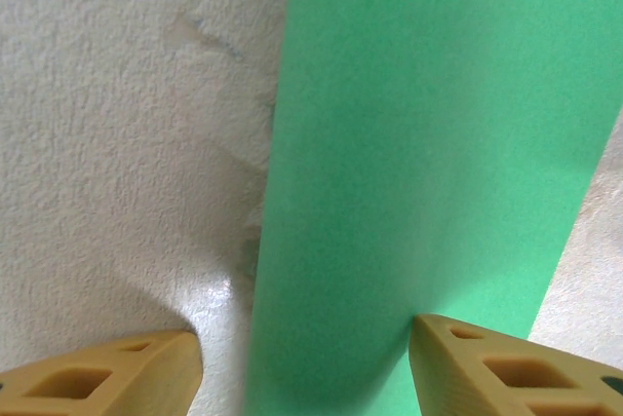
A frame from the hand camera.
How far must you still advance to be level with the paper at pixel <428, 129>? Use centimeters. ~0.9 centimeters.
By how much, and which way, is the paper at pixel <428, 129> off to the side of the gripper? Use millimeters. 27 millimeters right.
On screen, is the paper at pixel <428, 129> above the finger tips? Yes.
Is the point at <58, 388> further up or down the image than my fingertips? Down.
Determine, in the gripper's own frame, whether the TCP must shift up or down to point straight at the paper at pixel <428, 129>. Up.
